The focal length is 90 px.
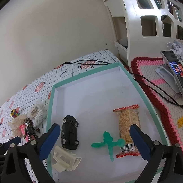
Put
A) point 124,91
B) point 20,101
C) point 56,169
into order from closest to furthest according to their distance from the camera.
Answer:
1. point 56,169
2. point 124,91
3. point 20,101

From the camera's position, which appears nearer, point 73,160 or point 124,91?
point 73,160

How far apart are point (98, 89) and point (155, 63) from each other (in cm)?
22.8

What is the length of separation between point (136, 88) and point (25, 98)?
496mm

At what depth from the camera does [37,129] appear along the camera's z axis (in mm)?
206

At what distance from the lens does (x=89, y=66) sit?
33.9cm

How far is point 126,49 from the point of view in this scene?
336 mm

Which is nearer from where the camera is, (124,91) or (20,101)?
(124,91)

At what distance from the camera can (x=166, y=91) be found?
0.181 m

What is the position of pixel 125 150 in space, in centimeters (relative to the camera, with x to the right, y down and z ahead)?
(5.3, 9.1, 10.4)

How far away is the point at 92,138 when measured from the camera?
0.518 ft

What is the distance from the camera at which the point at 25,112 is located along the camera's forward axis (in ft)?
0.956

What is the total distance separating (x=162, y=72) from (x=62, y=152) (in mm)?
351

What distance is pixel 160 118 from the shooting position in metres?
0.141

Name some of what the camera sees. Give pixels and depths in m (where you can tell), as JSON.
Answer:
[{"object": "cotton swab bag", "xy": [37, 114], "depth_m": 0.215}, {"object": "snack packet", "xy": [129, 126]}, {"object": "stand", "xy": [167, 78], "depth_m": 0.196}, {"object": "black toy car", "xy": [70, 133], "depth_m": 0.156}, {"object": "crocheted mat", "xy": [163, 112], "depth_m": 0.143}, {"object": "black cable", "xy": [165, 93]}]

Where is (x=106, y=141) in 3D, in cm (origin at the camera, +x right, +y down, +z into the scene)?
(2.6, 8.9, 13.5)

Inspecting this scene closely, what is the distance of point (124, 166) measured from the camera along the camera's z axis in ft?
0.336

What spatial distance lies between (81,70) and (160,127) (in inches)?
12.28
